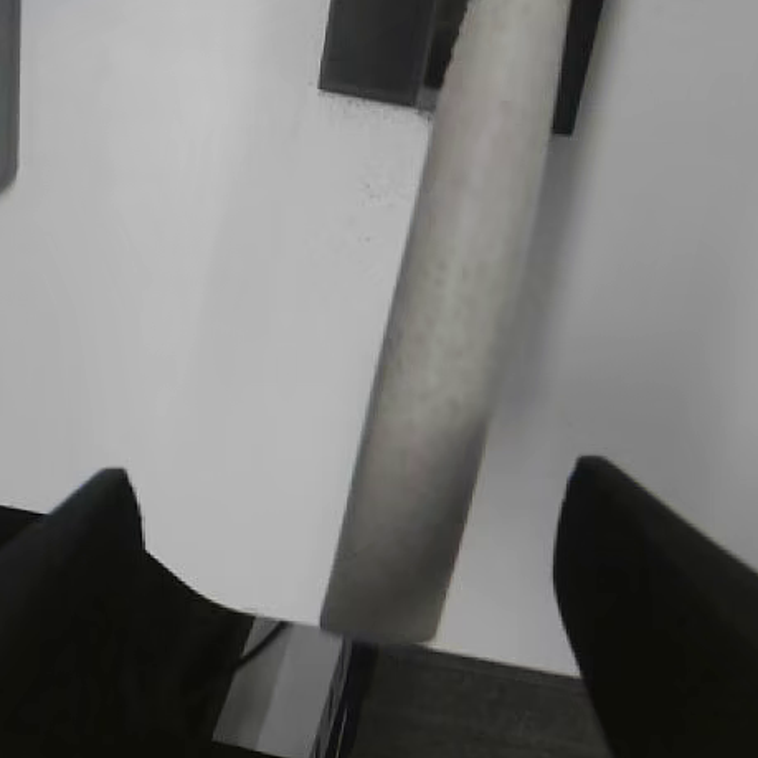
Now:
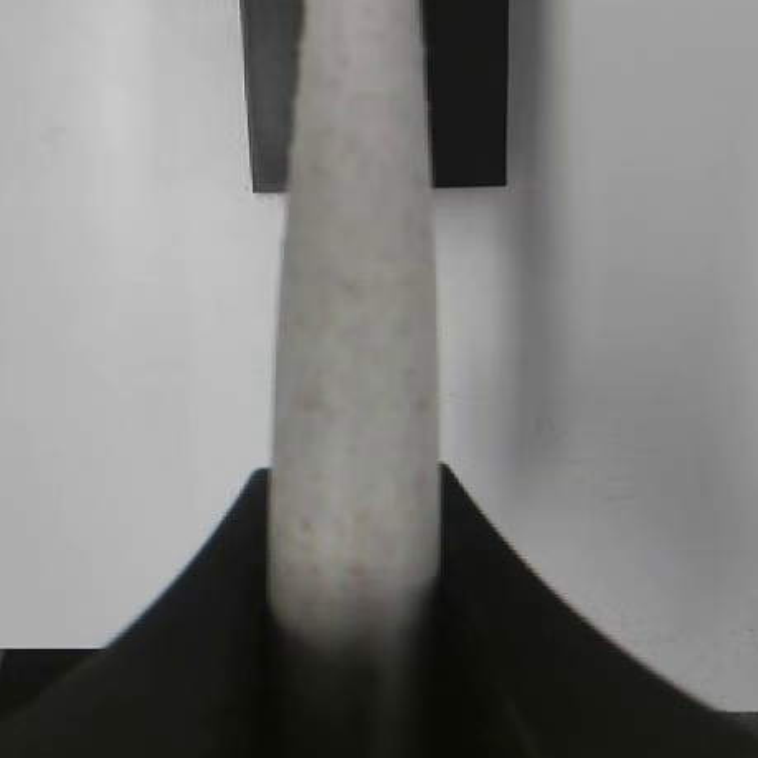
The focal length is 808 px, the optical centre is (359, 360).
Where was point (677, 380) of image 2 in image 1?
[685, 367]
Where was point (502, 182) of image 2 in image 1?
[569, 132]
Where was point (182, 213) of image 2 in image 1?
[240, 96]
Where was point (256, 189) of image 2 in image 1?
[322, 86]
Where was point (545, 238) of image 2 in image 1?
[593, 200]
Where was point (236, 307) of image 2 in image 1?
[274, 205]
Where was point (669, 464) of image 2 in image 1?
[658, 447]
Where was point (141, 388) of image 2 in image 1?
[161, 266]
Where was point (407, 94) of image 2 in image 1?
moved
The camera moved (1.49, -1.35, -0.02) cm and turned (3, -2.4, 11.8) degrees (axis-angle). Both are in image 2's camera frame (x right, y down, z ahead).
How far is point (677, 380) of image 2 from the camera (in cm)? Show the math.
Same point in image 1: (685, 367)
Lens distortion: small
With the camera's turn undone = (685, 367) rotated by (-3, 2.4, -11.8) degrees = (723, 338)
Disparity in x = 723 - 677 = 46 px
Pixels from centre = 723 - 359 = 364 px
Depth = (focal length × move right - pixels from centre × move ahead) / disparity = (808 × 1.49 - 364 × (-0.02)) / 46 = (1203.92 - (-7.28)) / 46 = 1211.2 / 46 = 26.3 cm
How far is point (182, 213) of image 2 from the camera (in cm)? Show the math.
Same point in image 1: (240, 96)
Lens distortion: small
With the camera's turn undone = (240, 96) rotated by (-3, 2.4, -11.8) degrees = (230, 169)
Disparity in x = 230 - 182 = 48 px
Pixels from centre = 230 - 359 = -129 px
Depth = (focal length × move right - pixels from centre × move ahead) / disparity = (808 × 1.49 - (-129) × (-0.02)) / 48 = (1203.92 - 2.58) / 48 = 1201.34 / 48 = 25.0 cm
